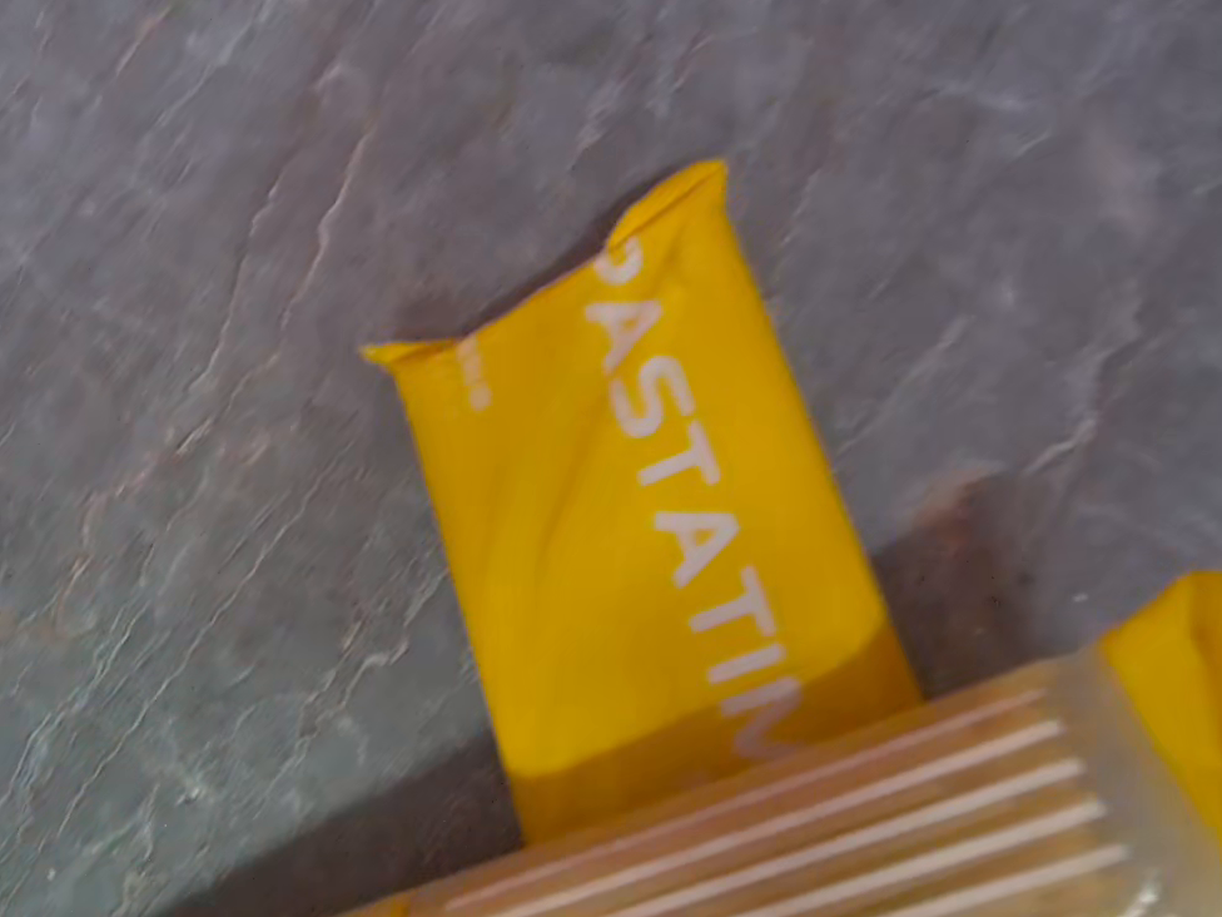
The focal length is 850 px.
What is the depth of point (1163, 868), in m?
0.11
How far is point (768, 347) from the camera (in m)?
0.17
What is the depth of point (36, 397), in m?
0.25
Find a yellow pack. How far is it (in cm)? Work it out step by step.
Position in the image: (681, 638)
Edge pixels: (451, 567), (815, 432)
Size in the image = √((815 - 451)² + (567 - 432)²) = 388 px
Actual size ≈ 8.2 cm
Depth = focal length × actual size / size in the image = 850 × 8.2 / 388 = 18.0 cm
